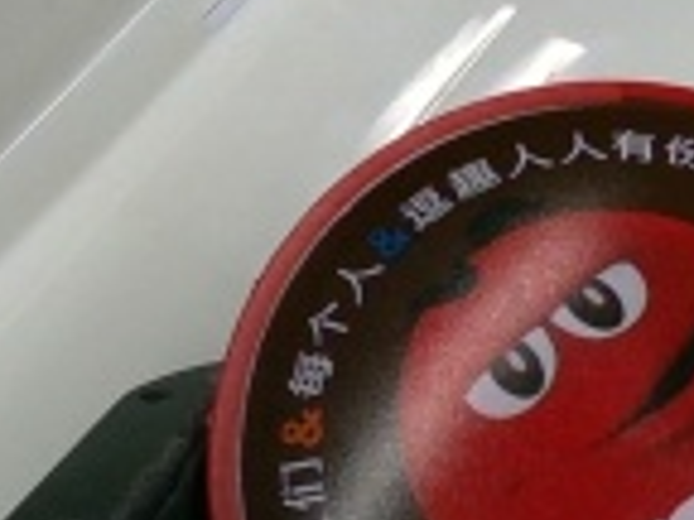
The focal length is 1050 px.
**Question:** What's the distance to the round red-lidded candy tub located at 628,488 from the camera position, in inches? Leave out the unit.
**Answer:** 2.7

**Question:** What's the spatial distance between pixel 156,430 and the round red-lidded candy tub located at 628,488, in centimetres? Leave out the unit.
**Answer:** 3.7

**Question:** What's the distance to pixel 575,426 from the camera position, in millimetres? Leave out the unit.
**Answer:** 71

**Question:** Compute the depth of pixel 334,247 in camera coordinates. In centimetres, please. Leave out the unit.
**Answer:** 7.8

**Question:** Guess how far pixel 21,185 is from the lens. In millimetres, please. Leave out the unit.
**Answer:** 183

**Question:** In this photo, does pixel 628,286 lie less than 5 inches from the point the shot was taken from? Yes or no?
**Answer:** Yes

